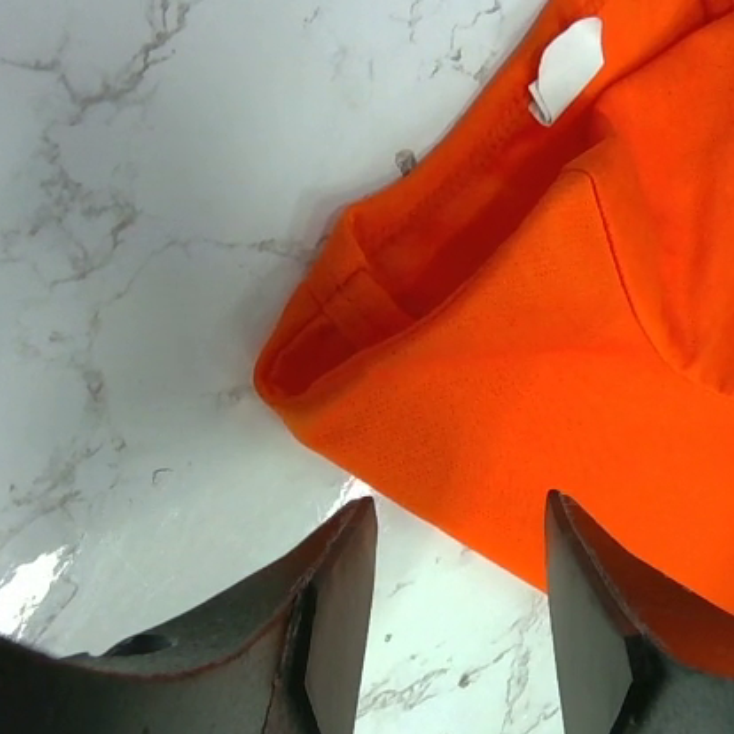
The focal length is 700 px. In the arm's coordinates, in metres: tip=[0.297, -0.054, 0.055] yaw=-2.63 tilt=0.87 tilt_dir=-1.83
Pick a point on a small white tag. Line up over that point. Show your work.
Small white tag: pixel (570, 61)
Going straight down, the gripper lands at: (357, 464)
Error right in the image ~ 0.067 m
Error up in the image ~ 0.101 m
Image right, in the arm's axes = (cos(yaw), sin(yaw)) = (cos(-2.63), sin(-2.63)) = (-0.872, -0.490)
Image up, in the arm's axes = (-sin(yaw), cos(yaw)) = (0.490, -0.872)
Move = error right * image right + error up * image up = 0.067 * (-0.872, -0.490) + 0.101 * (0.490, -0.872) = (-0.009, -0.121) m
New position = tip + move = (0.297, -0.054) + (-0.009, -0.121) = (0.288, -0.175) m
Distance to move = sqrt((-0.009)**2 + (-0.121)**2) = 0.121 m
Lined up to begin with (within 0.02 m)? 0.121 >= 0.02, so no
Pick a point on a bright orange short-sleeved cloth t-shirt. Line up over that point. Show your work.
Bright orange short-sleeved cloth t-shirt: pixel (685, 305)
Going straight down, the gripper lands at: (357, 464)
Error right in the image ~ 0.133 m
Error up in the image ~ 0.030 m
Image right, in the arm's axes = (cos(yaw), sin(yaw)) = (cos(-2.63), sin(-2.63)) = (-0.872, -0.490)
Image up, in the arm's axes = (-sin(yaw), cos(yaw)) = (0.490, -0.872)
Move = error right * image right + error up * image up = 0.133 * (-0.872, -0.490) + 0.030 * (0.490, -0.872) = (-0.101, -0.091) m
New position = tip + move = (0.297, -0.054) + (-0.101, -0.091) = (0.196, -0.145) m
Distance to move = sqrt((-0.101)**2 + (-0.091)**2) = 0.136 m
Lined up to begin with (within 0.02 m)? 0.136 >= 0.02, so no
